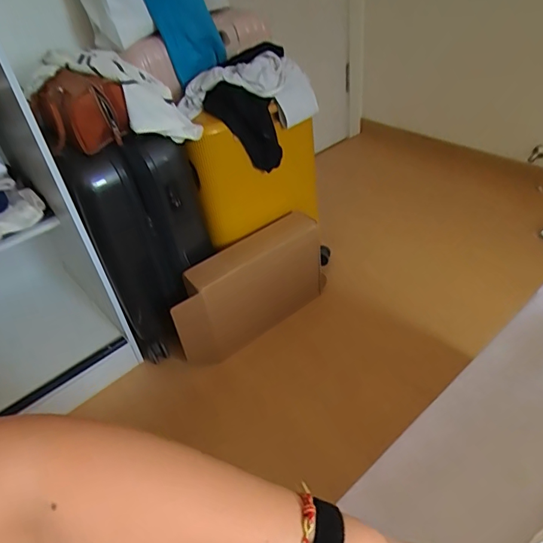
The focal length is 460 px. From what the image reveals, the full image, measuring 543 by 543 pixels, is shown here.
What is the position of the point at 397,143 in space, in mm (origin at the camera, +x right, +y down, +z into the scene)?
(511, -518, 1852)

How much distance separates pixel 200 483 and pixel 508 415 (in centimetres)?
39.4

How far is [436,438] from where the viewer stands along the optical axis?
1.742 ft

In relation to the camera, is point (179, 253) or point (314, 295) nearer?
point (179, 253)

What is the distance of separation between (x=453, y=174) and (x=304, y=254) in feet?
2.844

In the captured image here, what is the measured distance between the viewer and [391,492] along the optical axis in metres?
0.497

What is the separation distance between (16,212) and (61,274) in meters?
0.169

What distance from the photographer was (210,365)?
116.7 centimetres

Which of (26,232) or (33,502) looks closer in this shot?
(33,502)

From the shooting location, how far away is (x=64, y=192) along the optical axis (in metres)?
1.037

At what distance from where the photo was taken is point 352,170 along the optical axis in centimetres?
189.2

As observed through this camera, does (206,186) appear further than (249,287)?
No

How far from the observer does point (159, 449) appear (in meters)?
0.286

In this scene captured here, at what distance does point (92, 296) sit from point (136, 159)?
0.437m

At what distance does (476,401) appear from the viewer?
1.804ft

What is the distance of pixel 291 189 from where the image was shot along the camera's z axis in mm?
1121

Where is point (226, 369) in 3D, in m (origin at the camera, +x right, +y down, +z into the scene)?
(-0.114, 0.250, 1.169)

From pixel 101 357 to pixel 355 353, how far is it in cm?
64.8

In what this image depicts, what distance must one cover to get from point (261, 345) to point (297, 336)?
101 mm

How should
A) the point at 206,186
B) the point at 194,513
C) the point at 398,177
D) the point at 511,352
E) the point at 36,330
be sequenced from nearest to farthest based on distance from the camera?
the point at 194,513 < the point at 511,352 < the point at 206,186 < the point at 36,330 < the point at 398,177

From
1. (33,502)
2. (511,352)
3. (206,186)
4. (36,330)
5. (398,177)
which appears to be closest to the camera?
(33,502)

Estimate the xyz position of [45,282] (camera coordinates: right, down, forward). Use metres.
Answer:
(-0.533, 0.026, 1.073)

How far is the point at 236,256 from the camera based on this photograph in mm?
1056
